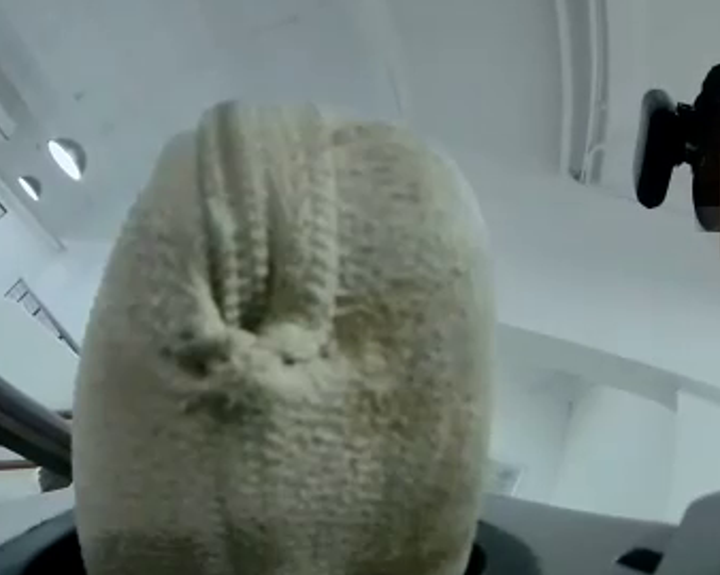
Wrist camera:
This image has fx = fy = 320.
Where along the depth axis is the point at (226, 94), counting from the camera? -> Roughly 256.5 cm.
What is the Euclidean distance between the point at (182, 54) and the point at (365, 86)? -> The distance is about 169.4 cm.
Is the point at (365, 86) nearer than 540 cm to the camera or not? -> Yes.
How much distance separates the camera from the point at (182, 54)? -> Around 231.1 cm.
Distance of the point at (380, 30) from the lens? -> It's roughly 195.0 cm from the lens.
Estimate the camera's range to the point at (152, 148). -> 315.8 cm from the camera.
